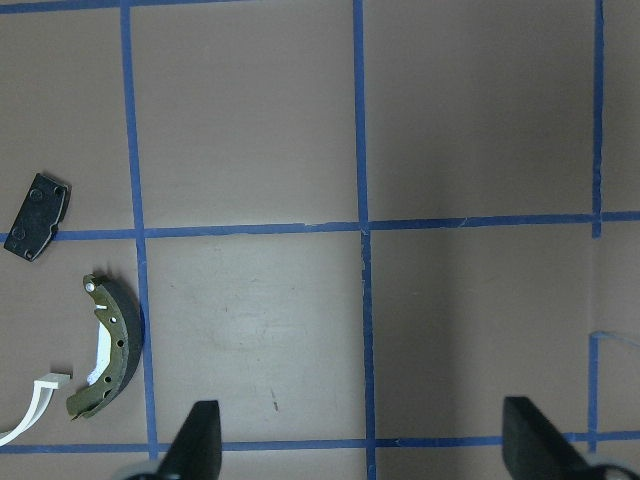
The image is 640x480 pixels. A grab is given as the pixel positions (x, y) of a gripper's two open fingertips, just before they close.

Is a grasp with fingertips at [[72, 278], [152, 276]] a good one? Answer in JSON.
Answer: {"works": false, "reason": "off_balance"}

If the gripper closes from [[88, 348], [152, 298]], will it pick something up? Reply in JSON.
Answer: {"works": false, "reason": "slips"}

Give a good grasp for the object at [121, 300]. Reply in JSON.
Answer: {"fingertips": [[80, 354], [159, 352]]}

